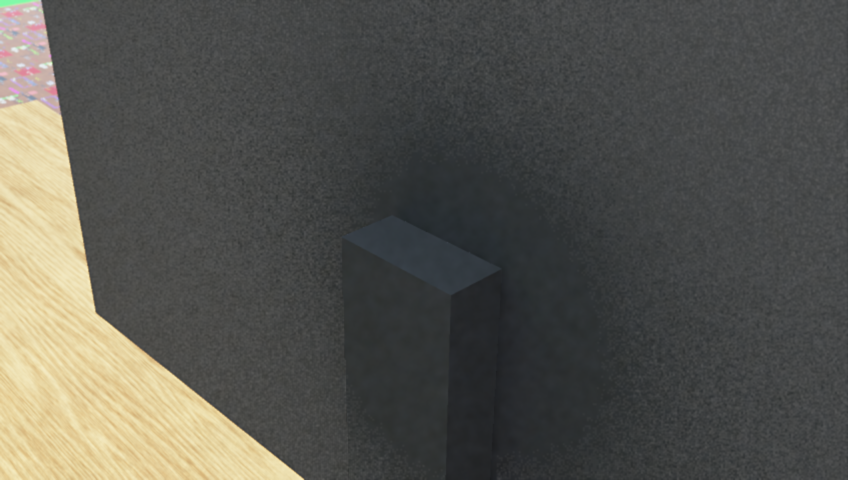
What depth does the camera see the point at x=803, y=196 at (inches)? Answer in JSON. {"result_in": 9.8}
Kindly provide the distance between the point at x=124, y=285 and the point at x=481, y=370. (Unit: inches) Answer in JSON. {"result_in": 12.0}
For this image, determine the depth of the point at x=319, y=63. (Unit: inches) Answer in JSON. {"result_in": 14.8}
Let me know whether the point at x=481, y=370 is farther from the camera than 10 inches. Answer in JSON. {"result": true}
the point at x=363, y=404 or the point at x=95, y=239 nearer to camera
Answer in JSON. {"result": "point at x=363, y=404"}
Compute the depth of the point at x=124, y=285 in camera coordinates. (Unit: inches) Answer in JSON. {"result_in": 22.9}
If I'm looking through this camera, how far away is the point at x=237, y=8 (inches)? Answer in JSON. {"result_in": 15.9}
